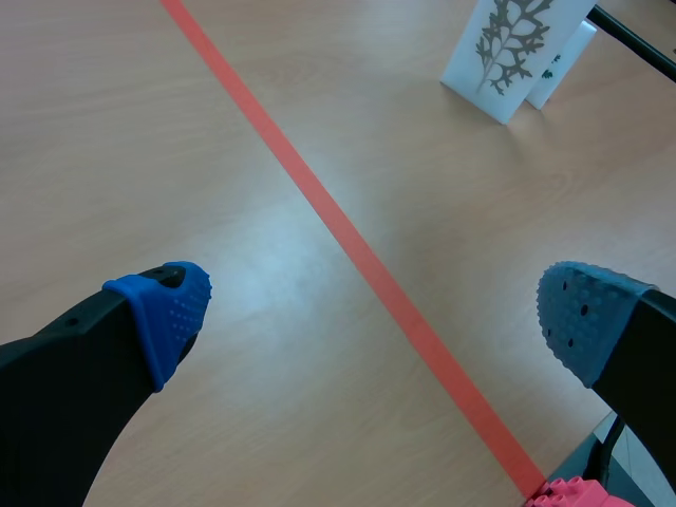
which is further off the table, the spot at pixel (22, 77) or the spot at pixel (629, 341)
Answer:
the spot at pixel (629, 341)
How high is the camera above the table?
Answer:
26.0 centimeters
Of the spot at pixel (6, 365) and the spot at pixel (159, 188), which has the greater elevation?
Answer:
the spot at pixel (6, 365)
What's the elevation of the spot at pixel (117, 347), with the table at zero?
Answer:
17.6 centimeters
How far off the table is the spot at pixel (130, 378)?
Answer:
16.9 centimeters
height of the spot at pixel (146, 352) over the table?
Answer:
16.9 centimeters
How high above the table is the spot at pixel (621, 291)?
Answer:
20.1 centimeters
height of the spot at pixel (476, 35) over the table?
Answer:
5.7 centimeters
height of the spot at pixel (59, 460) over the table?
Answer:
17.8 centimeters
